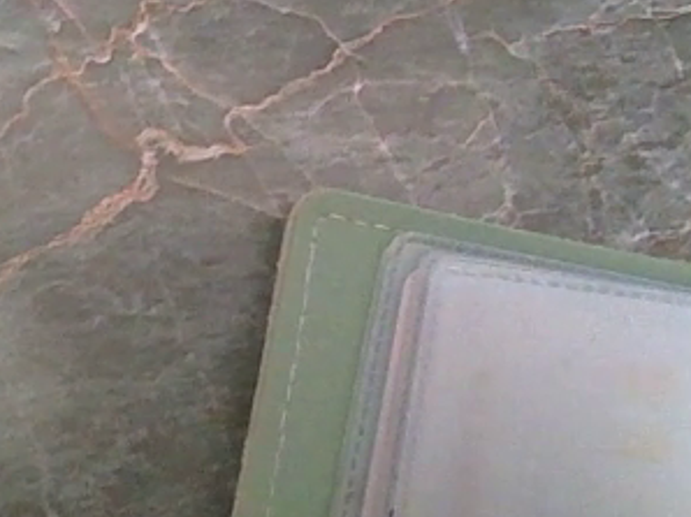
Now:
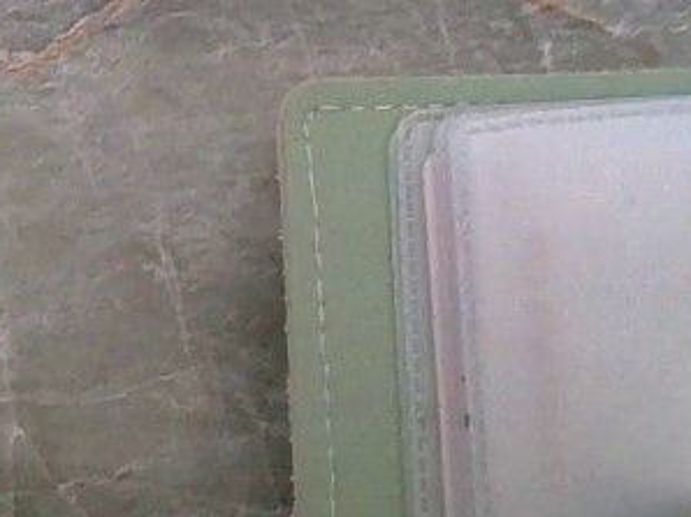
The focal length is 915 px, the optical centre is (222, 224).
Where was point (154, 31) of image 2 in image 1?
[32, 300]
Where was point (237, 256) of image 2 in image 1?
[119, 511]
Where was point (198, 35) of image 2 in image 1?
[74, 303]
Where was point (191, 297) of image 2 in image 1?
out of view
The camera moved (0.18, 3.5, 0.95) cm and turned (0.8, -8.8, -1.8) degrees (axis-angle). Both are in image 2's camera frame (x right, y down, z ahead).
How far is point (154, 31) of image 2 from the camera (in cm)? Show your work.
Same point in image 1: (32, 300)
Lens distortion: small
Corrected for the turn = (32, 300) rotated by (-0.8, 8.8, 1.8) degrees = (173, 308)
Parallax in y = 308 - 31 = 277 px
Pixels from centre = 308 - 224 = 84 px
Depth = (focal length * move down - pixels from centre * move ahead) / parallax = (915 * 3.5 - 84 * 0.95) / 277 = (3202.5 - 79.8) / 277 = 3122.7 / 277 = 11.3 cm
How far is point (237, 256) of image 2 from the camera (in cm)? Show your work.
Same point in image 1: (119, 511)
Lens distortion: small
Corrected for the turn = (119, 511) rotated by (-0.8, 8.8, 1.8) degrees = (251, 522)
Parallax in y = 522 - 256 = 266 px
Pixels from centre = 522 - 224 = 298 px
Depth = (focal length * move down - pixels from centre * move ahead) / parallax = (915 * 3.5 - 298 * 0.95) / 266 = (3202.5 - 283.1) / 266 = 2919.4 / 266 = 11.0 cm
